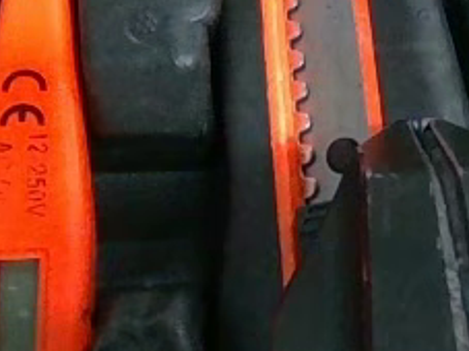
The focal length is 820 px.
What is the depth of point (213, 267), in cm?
10.9
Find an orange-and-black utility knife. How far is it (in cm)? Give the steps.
Pixel: (335, 38)
Endpoints: (224, 93), (463, 93)
Size in pixels = 463 - 224 = 239 px
True size: about 3.4 cm
Depth = focal length * true size / size in pixels = 820 * 3.4 / 239 = 11.7 cm
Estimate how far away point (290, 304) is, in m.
0.068
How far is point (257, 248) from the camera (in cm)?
10.6
